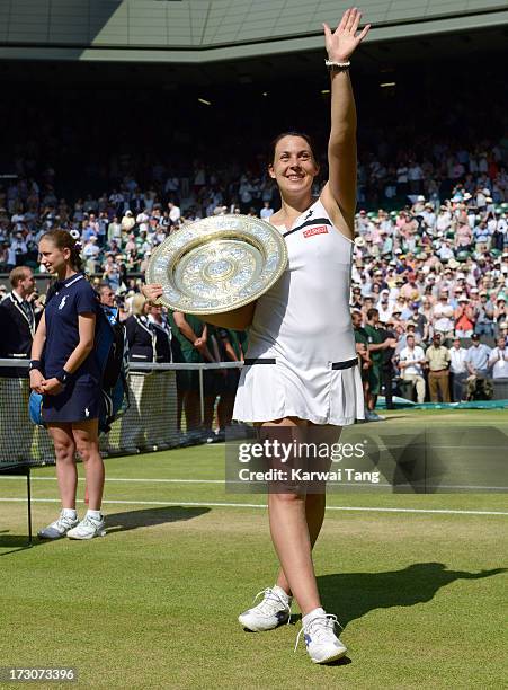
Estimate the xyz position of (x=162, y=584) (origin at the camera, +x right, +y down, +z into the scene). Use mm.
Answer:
(-495, 1298, 6602)

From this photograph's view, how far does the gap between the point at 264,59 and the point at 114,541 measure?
35.8 meters

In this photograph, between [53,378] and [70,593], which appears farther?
[53,378]

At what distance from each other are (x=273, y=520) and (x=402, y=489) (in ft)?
18.2

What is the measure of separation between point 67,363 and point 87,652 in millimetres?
3629

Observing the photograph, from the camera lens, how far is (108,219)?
42906 mm

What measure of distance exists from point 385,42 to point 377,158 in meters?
4.39

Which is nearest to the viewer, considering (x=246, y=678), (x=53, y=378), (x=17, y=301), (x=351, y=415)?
(x=246, y=678)

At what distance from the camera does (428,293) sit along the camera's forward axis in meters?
31.6

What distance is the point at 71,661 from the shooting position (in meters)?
4.95

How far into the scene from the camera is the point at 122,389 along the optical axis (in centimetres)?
1013

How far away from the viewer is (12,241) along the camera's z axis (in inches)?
1626

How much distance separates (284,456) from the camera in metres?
5.38

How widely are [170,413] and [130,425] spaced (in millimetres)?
1136

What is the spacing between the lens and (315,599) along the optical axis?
5.17m

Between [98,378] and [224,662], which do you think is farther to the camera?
[98,378]

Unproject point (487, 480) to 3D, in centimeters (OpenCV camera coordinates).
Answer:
(221, 128, 1152)

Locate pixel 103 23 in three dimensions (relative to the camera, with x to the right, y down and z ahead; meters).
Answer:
(-5.32, -11.33, 42.91)

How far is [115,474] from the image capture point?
12.9m

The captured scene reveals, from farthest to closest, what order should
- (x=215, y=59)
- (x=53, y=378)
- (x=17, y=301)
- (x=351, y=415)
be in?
(x=215, y=59)
(x=17, y=301)
(x=53, y=378)
(x=351, y=415)

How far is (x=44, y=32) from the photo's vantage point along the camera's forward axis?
140ft

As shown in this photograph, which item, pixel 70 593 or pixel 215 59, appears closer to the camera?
pixel 70 593

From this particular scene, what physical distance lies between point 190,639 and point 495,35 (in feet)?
121
